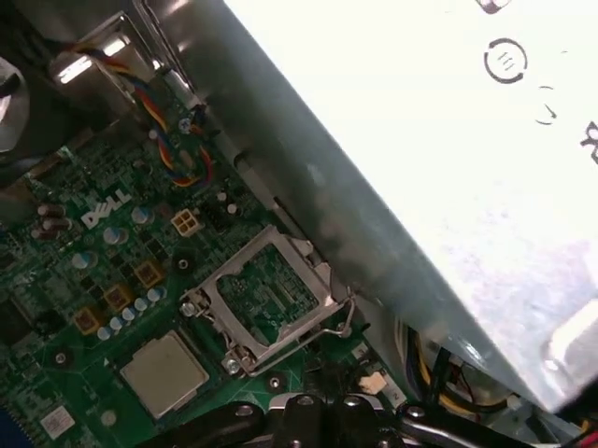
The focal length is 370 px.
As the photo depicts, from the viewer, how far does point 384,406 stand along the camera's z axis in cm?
18.3

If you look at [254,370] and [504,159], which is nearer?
[504,159]

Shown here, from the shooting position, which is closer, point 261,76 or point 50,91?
point 261,76

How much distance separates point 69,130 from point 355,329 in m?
0.154

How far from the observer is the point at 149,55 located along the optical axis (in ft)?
0.567

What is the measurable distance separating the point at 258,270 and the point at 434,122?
0.148 metres

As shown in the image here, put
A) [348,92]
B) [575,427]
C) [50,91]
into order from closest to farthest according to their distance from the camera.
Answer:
[348,92] → [50,91] → [575,427]

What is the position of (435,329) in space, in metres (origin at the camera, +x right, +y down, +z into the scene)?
(0.028, 0.021, 0.076)

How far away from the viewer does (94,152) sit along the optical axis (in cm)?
18.7

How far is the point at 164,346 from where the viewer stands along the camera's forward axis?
6.95 inches

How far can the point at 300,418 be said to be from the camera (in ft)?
0.313

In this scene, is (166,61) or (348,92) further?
(166,61)

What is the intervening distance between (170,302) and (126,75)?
110mm

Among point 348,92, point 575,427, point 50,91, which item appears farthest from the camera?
point 575,427

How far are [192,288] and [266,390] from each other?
6.3 centimetres

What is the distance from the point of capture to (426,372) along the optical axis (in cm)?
18.2

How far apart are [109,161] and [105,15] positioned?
0.224 ft

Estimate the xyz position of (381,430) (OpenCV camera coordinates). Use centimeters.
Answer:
(2.1, 5.3, 9.6)

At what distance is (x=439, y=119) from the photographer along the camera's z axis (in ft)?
0.164

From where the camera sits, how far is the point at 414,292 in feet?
0.230

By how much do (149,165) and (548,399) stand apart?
0.185 m

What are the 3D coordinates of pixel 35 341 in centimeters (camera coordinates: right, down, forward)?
(-13.0, 5.6, 18.0)

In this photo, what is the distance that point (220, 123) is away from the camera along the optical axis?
188 millimetres
